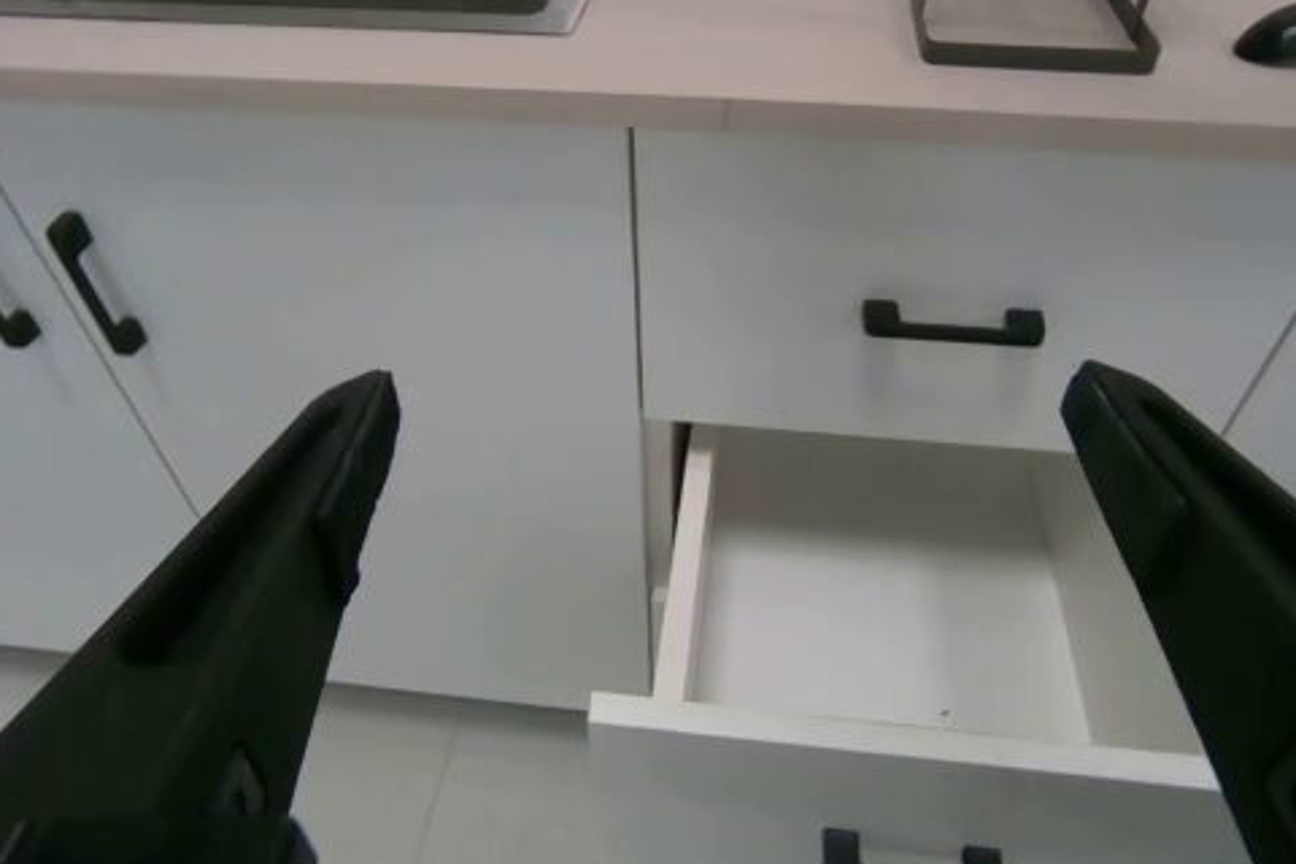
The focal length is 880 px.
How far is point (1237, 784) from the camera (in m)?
0.093
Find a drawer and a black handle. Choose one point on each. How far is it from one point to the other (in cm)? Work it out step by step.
Drawer: at (1167, 252), depth ≈ 48.3 cm
Black handle: at (68, 233), depth ≈ 54.0 cm
Difference across the image ≈ 64.7 cm
Depth difference = 54.0 − 48.3 = 5.7 cm
Distance = √(difference across the image² + depth difference²) = √(64.7² + 5.7²) = 65.0 cm
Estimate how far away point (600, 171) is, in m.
0.482
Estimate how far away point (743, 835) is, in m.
0.535
